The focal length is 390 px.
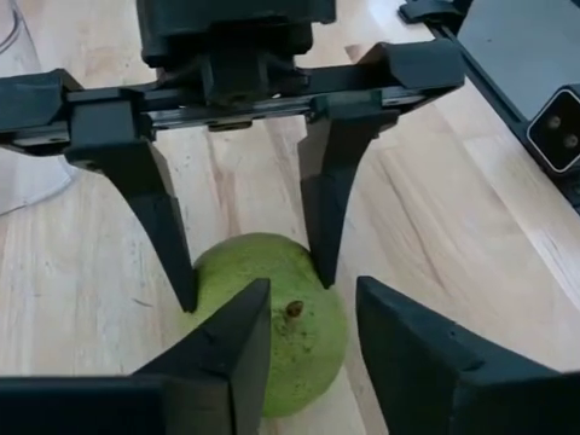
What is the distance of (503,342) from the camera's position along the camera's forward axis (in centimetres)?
21.5

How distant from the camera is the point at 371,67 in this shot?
15.7 centimetres

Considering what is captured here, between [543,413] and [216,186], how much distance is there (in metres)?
0.244

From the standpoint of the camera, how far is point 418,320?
77 mm

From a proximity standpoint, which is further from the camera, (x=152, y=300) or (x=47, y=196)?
(x=47, y=196)

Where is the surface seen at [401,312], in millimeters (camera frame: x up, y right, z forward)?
(-20, 23, 81)

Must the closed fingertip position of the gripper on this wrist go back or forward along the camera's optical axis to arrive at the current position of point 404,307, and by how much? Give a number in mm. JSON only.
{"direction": "back", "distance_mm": 26}

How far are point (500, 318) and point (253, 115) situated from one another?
177 mm

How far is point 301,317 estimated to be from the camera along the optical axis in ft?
0.484

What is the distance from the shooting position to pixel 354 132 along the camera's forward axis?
5.88 inches

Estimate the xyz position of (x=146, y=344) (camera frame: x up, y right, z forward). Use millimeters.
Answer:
(-69, -77, 207)

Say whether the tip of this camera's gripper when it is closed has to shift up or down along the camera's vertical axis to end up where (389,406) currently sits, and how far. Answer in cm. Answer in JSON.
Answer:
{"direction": "down", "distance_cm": 2.0}

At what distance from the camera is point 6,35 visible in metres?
0.365

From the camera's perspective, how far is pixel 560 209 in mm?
267

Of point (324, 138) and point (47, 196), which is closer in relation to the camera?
point (324, 138)

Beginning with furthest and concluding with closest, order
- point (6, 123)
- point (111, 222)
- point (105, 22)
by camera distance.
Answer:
point (105, 22) > point (111, 222) > point (6, 123)

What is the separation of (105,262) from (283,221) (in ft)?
0.371

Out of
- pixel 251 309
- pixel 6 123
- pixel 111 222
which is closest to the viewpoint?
pixel 251 309

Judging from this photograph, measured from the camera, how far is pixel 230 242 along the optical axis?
172 mm

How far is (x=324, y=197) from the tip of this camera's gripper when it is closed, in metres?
0.058

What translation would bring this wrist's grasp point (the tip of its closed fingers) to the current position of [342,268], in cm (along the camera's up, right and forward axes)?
(-1.1, 2.6, 12.8)

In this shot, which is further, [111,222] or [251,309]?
[111,222]

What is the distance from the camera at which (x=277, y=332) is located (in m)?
0.145

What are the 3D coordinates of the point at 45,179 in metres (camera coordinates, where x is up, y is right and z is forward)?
(0.027, -0.173, 0.269)

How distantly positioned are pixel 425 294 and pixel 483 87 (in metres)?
0.208

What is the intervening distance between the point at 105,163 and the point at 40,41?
326mm

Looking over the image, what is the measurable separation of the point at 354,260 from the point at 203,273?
111mm
